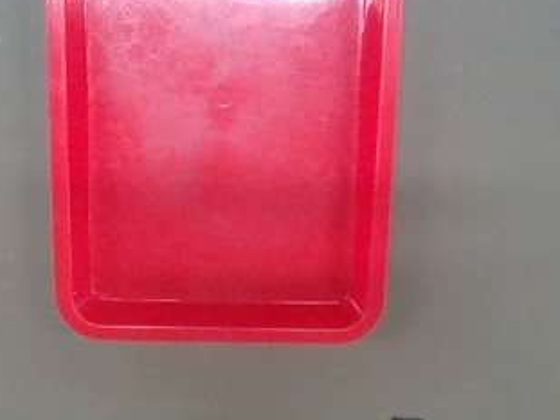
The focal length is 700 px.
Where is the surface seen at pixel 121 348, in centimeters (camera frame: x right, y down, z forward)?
(-13.6, 11.8, 59.3)

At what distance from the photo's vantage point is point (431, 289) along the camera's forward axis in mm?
598

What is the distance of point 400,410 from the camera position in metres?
0.620

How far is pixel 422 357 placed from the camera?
24.04 inches

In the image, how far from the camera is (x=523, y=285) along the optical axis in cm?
60.2

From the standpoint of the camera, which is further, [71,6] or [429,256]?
[429,256]

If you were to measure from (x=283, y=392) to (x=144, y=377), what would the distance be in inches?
4.73

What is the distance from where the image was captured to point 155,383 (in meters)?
0.602

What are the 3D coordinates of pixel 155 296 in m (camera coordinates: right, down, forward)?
(-0.105, 0.072, 0.585)

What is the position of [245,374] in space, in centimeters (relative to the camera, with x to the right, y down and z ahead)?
(-3.0, 14.0, 60.4)

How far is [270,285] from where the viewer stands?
1.931 feet

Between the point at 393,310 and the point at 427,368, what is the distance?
6.1 centimetres

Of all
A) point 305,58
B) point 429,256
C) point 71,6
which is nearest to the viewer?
point 71,6

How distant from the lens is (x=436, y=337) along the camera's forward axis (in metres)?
0.607

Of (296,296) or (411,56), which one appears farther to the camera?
(296,296)

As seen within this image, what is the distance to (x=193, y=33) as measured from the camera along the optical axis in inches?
21.23

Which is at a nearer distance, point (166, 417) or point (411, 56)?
point (411, 56)

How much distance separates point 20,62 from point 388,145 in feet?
0.976

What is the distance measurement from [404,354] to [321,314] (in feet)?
0.276

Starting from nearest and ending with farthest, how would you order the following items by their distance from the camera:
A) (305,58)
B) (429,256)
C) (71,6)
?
(71,6) < (305,58) < (429,256)

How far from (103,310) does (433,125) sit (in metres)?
0.308

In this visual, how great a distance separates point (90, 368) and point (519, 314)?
368 millimetres

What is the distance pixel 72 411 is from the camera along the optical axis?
1.978 feet
